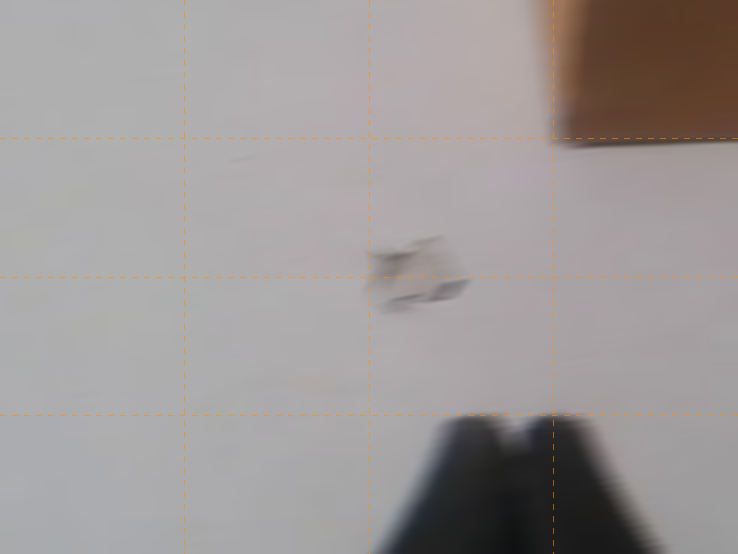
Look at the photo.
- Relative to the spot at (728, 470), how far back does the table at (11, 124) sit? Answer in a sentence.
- The depth of the table at (11, 124) exceeds that of the spot at (728, 470) by 104 millimeters.
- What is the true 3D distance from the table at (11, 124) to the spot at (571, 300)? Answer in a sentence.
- The distance from the table at (11, 124) to the spot at (571, 300) is 180 millimeters.
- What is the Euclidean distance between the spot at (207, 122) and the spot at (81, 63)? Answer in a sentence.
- The distance from the spot at (207, 122) to the spot at (81, 63) is 54 millimeters.
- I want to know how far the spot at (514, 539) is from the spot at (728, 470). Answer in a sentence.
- The actual distance between the spot at (514, 539) and the spot at (728, 470) is close to 212 millimeters.
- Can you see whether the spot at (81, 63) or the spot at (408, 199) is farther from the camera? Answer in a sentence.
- Between the spot at (81, 63) and the spot at (408, 199), the more distant from the lens is the spot at (81, 63).
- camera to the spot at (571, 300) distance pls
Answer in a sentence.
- The range from the camera to the spot at (571, 300) is 331 millimeters.
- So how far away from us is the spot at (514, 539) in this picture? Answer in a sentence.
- Looking through the camera, the spot at (514, 539) is about 94 millimeters away.
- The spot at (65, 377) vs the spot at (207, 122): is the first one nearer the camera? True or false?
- True.
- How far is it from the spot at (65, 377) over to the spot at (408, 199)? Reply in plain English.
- Straight-line distance, the spot at (65, 377) to the spot at (408, 199): 103 millimeters.
